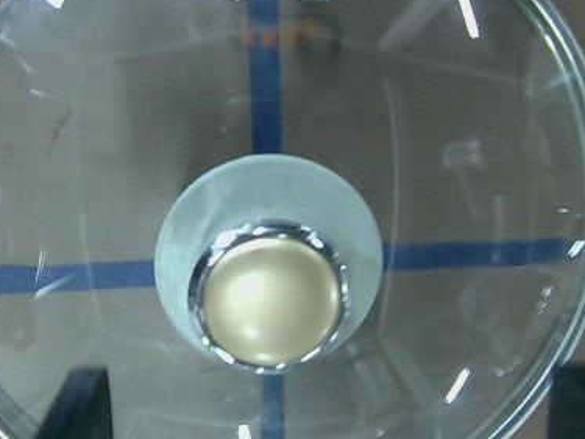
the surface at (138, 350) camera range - 250 millimeters
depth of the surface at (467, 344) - 258 millimeters
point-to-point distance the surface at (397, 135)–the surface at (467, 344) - 79 millimeters
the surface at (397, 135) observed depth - 244 millimeters
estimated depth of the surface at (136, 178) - 239 millimeters
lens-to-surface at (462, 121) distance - 244 millimeters
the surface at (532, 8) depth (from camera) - 235 millimeters
